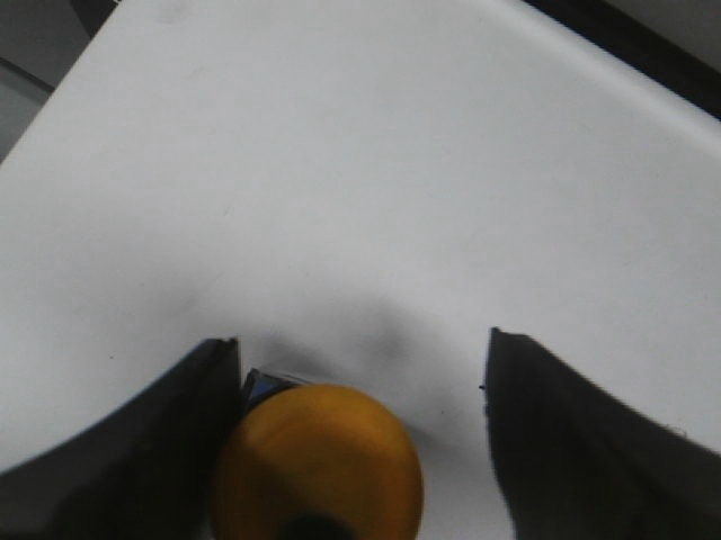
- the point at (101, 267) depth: 171 millimeters
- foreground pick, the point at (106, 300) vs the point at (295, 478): the point at (295, 478)
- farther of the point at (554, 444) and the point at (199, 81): the point at (199, 81)
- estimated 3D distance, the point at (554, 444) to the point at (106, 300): 136 millimeters
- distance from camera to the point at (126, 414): 85 millimeters
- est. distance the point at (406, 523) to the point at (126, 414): 52 millimeters
